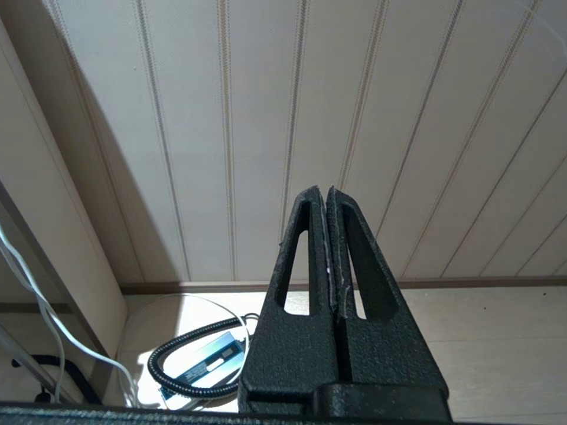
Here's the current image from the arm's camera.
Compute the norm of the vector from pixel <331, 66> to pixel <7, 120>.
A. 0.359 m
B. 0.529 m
B. 0.529 m
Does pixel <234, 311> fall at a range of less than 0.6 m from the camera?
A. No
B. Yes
A. No
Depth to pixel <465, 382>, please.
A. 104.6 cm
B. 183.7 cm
A. 104.6 cm
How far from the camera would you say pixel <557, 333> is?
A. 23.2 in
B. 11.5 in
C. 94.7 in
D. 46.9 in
D. 46.9 in
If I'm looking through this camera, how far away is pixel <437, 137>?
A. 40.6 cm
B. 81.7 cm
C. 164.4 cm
B. 81.7 cm
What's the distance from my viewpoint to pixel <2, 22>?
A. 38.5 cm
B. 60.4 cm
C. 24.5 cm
B. 60.4 cm
